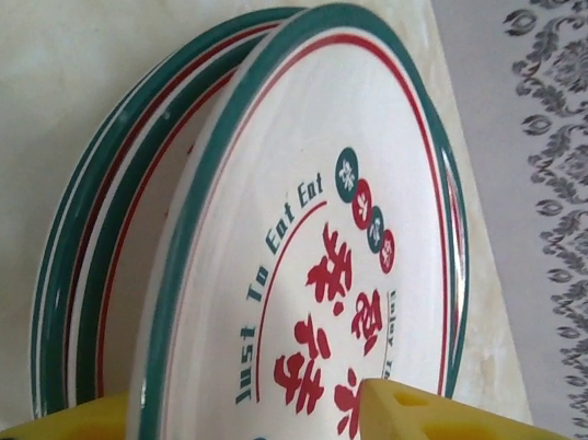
camera to pixel <468, 22> distance pls
I need it in meters.
Answer: 0.251 m.
How far from the camera would you say pixel <23, 105> is? I need it in meters.
Answer: 0.105 m.
Any idea how far pixel <168, 30> is from pixel <468, 22>? I need it in meters.
Answer: 0.187 m.
